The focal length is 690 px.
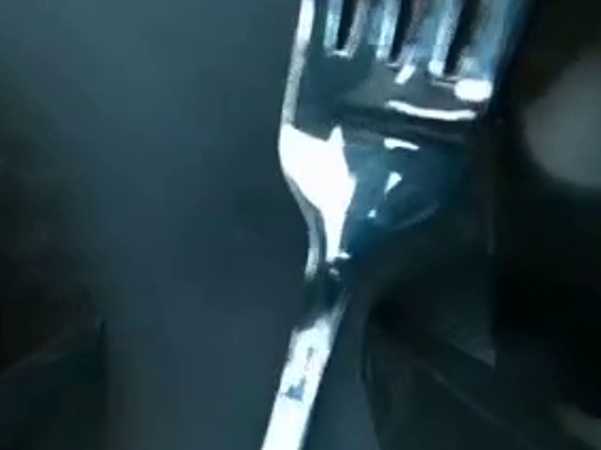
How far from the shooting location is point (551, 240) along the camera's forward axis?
10.0cm

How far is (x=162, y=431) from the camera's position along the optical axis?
14.1 cm

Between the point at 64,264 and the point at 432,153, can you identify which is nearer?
the point at 432,153

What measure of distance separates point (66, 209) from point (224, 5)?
0.158ft

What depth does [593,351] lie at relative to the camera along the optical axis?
99 millimetres

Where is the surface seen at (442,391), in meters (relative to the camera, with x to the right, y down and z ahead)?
(0.016, 0.019, 0.085)

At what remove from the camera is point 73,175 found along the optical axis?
4.70 inches

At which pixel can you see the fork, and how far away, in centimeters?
(387, 160), 9.7 centimeters

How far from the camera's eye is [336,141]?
0.097 meters

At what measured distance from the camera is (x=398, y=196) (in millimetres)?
99

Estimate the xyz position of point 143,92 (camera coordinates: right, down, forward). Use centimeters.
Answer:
(-2.5, -2.1, 10.9)

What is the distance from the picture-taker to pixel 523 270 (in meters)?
0.104

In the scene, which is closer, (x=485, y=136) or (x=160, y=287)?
(x=485, y=136)

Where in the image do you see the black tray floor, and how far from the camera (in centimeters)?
(18,54), 11.2 centimeters

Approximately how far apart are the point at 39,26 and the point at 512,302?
3.34 inches

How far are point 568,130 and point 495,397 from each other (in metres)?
0.035

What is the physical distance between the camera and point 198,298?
0.407ft

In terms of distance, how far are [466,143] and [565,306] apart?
0.026 meters
